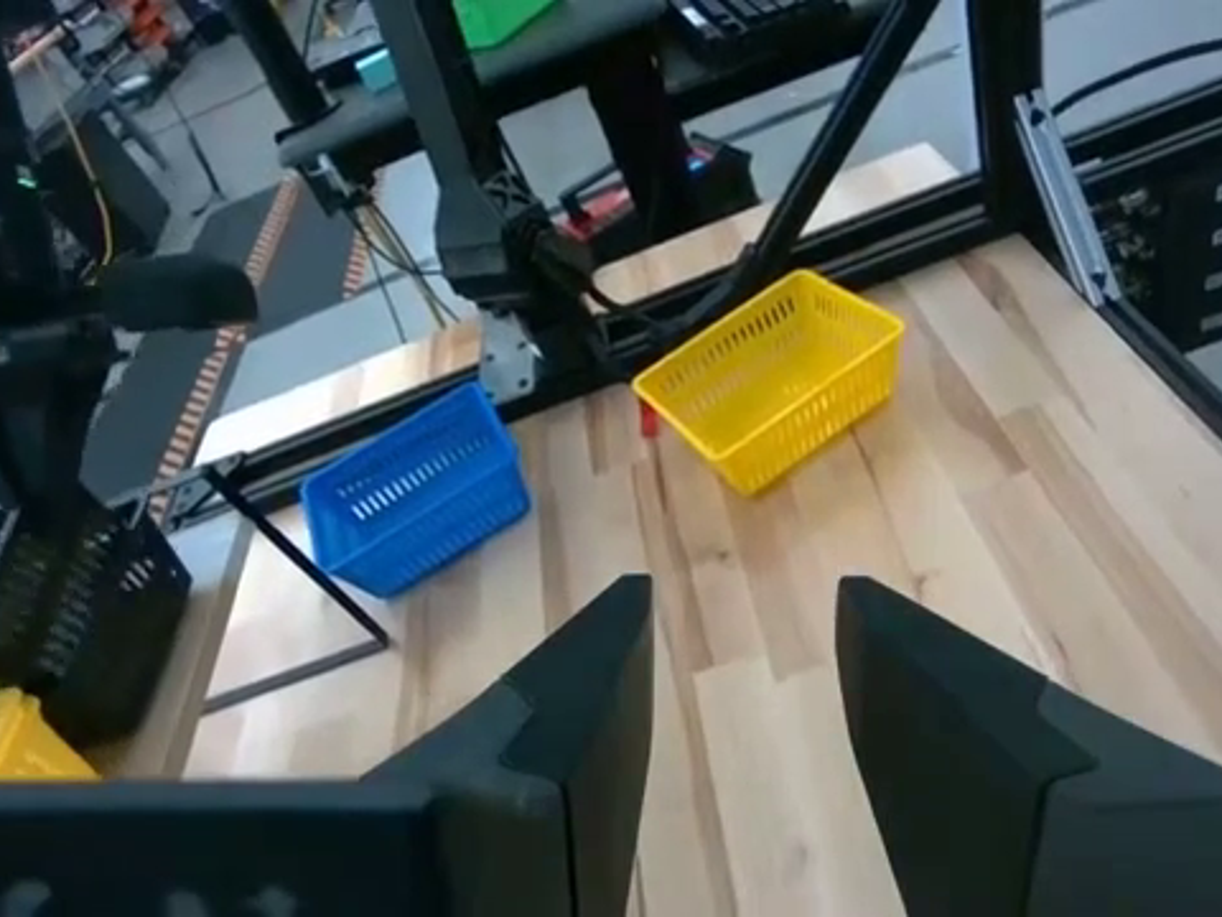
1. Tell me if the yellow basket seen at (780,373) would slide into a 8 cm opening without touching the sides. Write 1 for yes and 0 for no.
0
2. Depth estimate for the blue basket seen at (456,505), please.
55.7 cm
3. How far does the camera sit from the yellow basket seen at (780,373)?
60.3 cm
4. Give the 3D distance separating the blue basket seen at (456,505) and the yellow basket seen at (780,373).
24.8 cm
